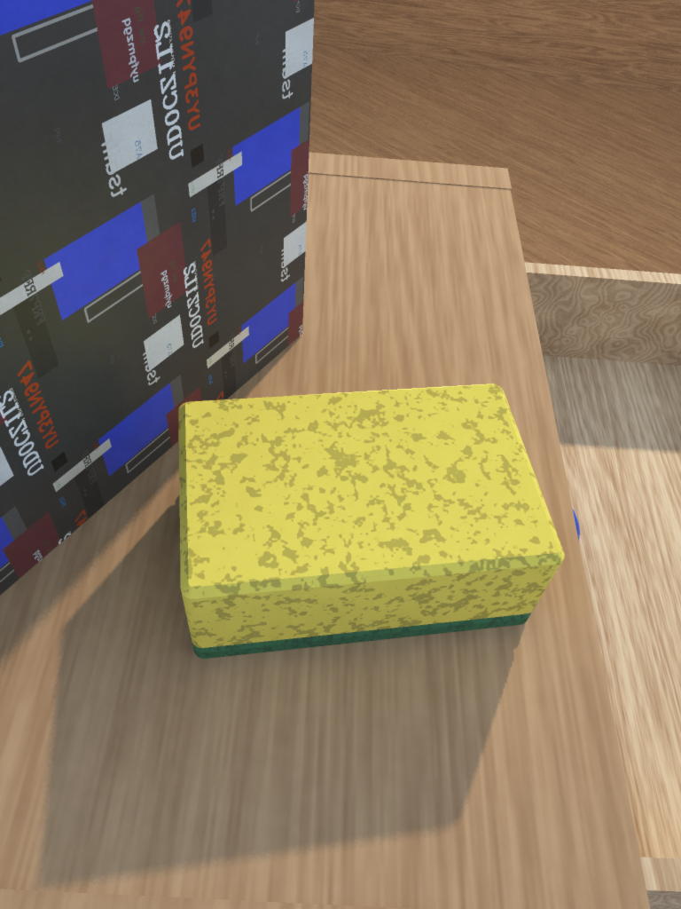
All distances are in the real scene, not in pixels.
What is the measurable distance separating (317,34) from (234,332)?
12.689 ft

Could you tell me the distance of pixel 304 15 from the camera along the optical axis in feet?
0.62

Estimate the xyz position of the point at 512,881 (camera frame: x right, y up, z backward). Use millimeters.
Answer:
(40, -98, -171)

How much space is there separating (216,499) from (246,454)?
0.052 feet

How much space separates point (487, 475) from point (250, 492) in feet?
0.20

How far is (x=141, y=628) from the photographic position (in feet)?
0.67

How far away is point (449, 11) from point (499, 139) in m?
0.75

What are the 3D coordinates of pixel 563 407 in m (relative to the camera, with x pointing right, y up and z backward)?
(0.116, 0.025, -0.385)

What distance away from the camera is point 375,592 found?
0.18m

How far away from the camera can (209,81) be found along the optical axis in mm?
172

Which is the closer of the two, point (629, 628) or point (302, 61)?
point (302, 61)

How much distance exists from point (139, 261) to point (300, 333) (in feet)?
0.33

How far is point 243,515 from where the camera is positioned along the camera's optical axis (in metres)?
0.18

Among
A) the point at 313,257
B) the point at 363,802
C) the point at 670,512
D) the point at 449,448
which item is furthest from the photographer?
the point at 670,512

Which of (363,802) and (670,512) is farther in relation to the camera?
(670,512)

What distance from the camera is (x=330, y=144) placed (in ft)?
9.97

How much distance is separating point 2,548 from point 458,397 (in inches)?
5.17

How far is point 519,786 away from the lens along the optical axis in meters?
0.18

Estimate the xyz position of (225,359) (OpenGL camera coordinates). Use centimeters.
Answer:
(-3.7, 3.1, -24.1)

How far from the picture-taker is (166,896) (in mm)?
164

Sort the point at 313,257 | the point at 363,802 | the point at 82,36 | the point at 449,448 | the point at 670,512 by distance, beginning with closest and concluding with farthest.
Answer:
the point at 82,36 < the point at 363,802 < the point at 449,448 < the point at 313,257 < the point at 670,512

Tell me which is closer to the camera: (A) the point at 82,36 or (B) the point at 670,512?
(A) the point at 82,36

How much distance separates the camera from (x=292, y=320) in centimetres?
26.6
